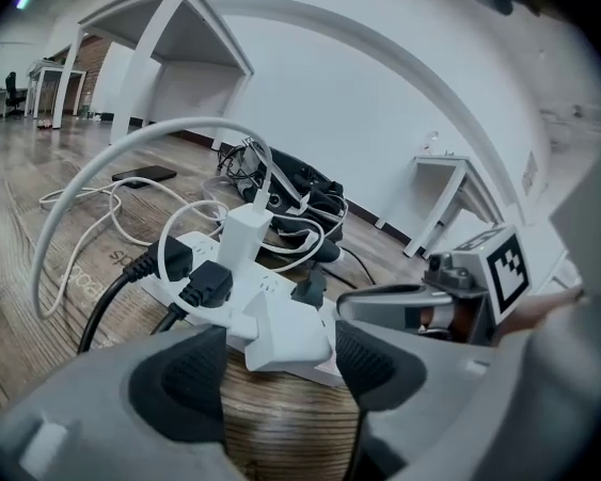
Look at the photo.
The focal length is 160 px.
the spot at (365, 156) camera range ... 126.7 cm
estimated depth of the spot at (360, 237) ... 75.3 cm
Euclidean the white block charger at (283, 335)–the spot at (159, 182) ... 43.9 cm
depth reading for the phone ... 27.5 cm
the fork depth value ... not in view
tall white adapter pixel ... (246, 231)
